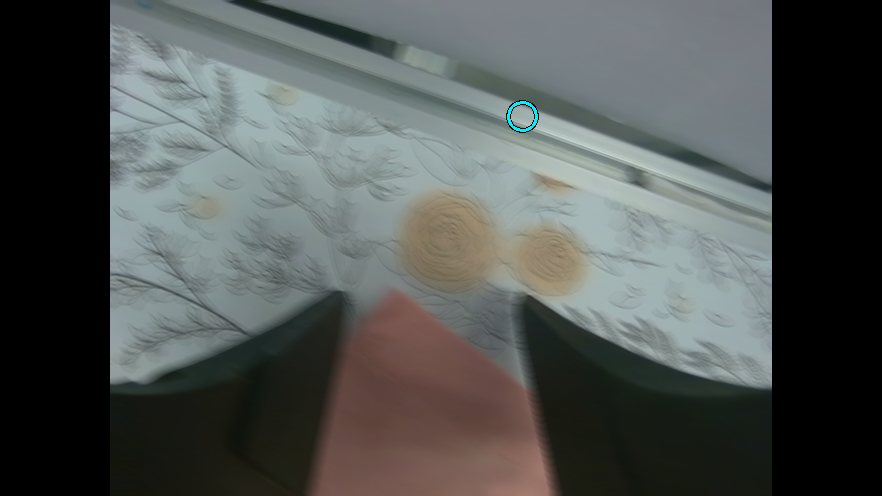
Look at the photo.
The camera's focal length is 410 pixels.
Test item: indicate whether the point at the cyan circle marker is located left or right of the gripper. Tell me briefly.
Right, that's it.
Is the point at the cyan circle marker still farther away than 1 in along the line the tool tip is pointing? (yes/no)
Yes.
